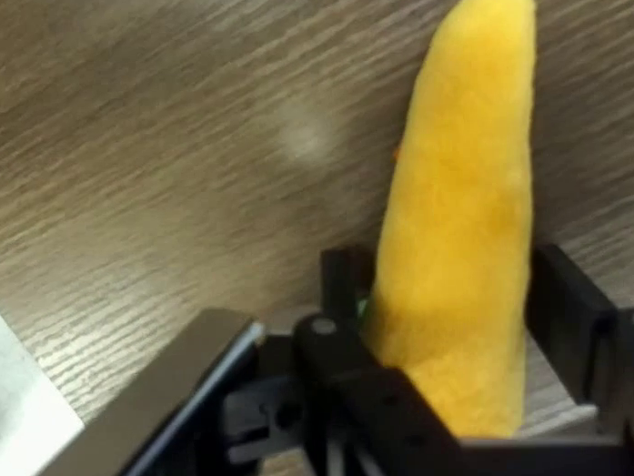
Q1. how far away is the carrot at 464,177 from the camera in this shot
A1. approximately 14.8 cm

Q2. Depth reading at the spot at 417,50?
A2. approximately 16.0 cm

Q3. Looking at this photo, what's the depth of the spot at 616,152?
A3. approximately 16.2 cm

